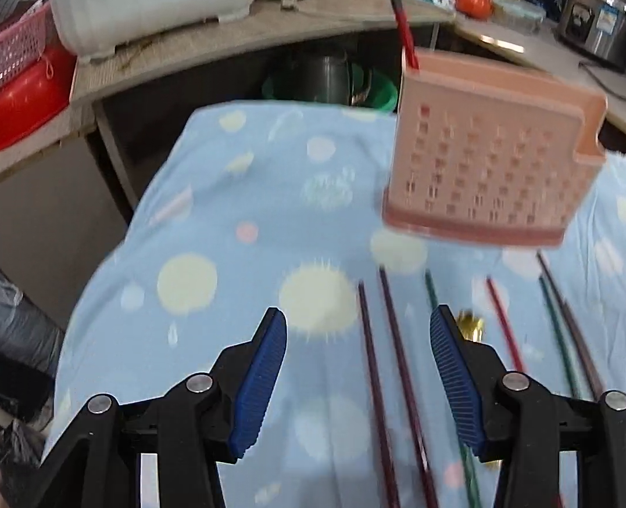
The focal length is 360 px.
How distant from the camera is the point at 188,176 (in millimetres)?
347

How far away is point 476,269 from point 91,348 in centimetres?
32.9

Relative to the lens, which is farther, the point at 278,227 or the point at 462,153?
the point at 278,227

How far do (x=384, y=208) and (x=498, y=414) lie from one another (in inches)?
10.67

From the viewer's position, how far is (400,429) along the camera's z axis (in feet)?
0.689

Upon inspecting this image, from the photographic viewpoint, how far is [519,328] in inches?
9.68

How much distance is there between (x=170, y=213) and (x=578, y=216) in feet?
1.389

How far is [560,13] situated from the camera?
82.9 cm

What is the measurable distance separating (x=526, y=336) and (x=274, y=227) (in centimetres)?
23.2

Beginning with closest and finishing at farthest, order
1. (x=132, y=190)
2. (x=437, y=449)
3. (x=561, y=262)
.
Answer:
(x=437, y=449) < (x=561, y=262) < (x=132, y=190)

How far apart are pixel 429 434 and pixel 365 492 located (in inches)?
2.24

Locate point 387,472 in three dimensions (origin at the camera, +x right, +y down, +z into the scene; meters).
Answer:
(0.042, 0.140, 0.193)

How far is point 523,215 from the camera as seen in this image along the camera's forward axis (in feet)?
0.884

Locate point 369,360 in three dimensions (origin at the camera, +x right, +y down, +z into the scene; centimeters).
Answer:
(3.8, 7.5, 24.1)

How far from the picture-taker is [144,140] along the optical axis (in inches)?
30.17

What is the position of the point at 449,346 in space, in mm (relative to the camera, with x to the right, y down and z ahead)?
(38, 27, 95)

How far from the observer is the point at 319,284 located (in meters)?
0.280

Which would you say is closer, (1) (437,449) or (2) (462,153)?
(1) (437,449)

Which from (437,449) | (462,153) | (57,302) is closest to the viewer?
(437,449)

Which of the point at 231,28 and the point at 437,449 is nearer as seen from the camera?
the point at 437,449

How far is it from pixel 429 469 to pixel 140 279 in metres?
0.260

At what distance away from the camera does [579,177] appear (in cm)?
22.9

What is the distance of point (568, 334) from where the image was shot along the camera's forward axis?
0.775 feet
